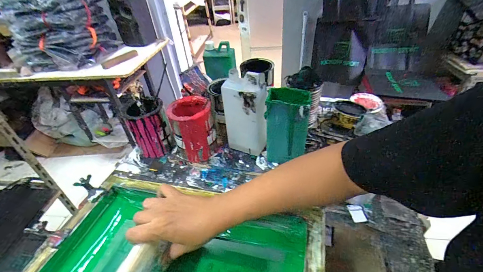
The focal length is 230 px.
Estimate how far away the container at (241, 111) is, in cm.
57.9
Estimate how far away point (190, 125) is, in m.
0.579
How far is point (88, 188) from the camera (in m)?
0.513
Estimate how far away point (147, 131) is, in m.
0.617
